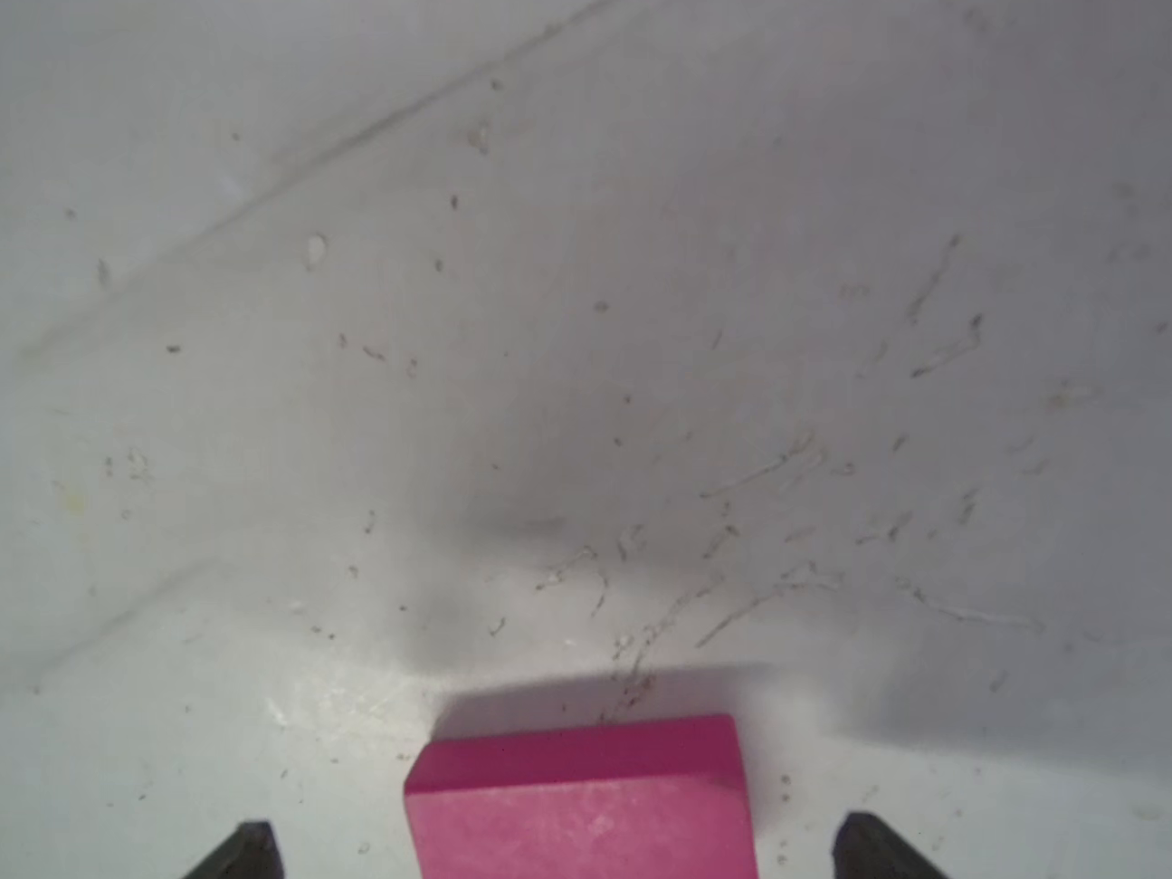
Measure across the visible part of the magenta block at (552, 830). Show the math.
Real size ≈ 6.0 cm
Opposite edges: (415, 843), (750, 813)
Apparent size = √((750 - 415)² + (843 - 813)²) = 336 px
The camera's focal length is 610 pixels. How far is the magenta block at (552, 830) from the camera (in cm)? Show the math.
Depth = focal length × real size / apparent size = 610 × 6.0 / 336 = 10.9 cm
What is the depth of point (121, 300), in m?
0.110
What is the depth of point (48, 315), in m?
0.113
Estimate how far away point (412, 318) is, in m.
0.104
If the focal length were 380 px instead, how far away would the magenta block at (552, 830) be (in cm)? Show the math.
Depth = focal length × real size / apparent size = 380 × 6.0 / 336 = 6.8 cm
